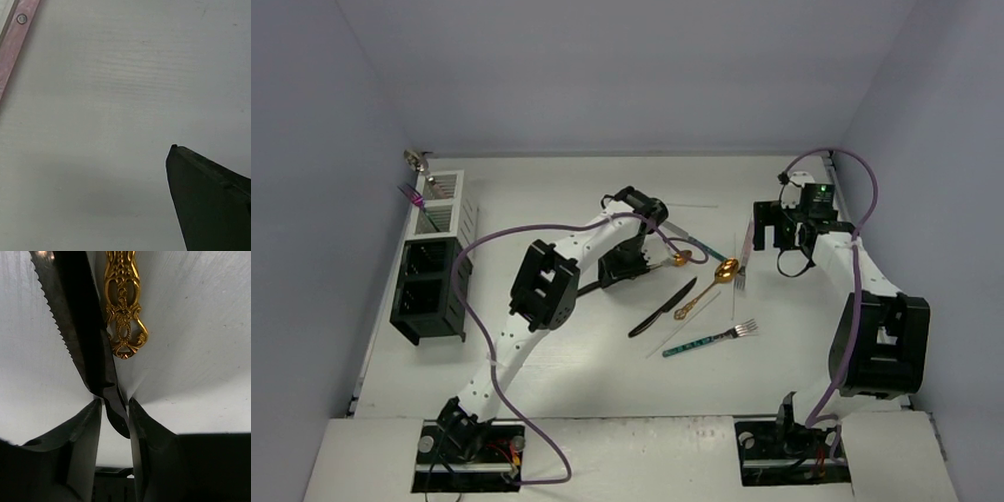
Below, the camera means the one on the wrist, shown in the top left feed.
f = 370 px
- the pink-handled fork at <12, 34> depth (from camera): 22.0 centimetres.
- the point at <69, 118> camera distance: 23.9 centimetres.
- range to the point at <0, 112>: 23.1 centimetres.
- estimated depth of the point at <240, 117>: 25.8 centimetres.
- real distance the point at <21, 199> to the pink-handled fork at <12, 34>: 10.9 centimetres.
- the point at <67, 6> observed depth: 22.7 centimetres.
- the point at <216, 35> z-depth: 24.7 centimetres.
